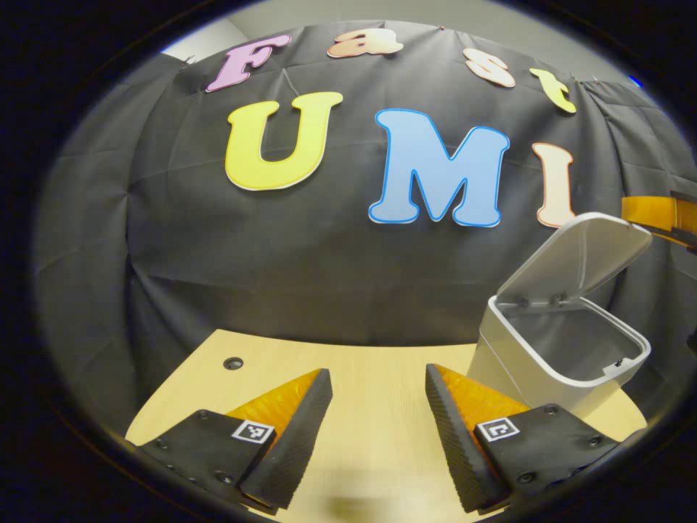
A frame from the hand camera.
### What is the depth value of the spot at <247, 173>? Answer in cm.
53.4 cm, roughly.

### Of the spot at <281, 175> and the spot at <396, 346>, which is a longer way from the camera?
My answer is the spot at <396, 346>.

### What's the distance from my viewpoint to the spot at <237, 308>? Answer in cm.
62.9 cm or so.

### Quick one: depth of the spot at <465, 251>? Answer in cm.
Depth: 55.6 cm.

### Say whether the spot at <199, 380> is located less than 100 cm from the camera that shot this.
yes

